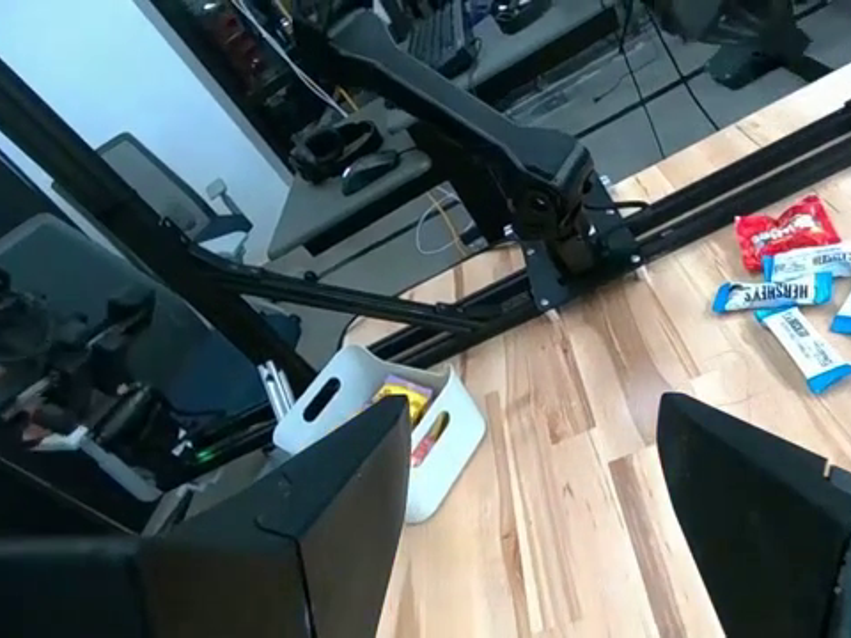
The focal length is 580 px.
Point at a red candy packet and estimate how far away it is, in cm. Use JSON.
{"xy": [802, 229], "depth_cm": 53.9}
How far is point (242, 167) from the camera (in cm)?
329.1
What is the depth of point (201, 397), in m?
1.603
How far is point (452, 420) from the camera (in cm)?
52.6
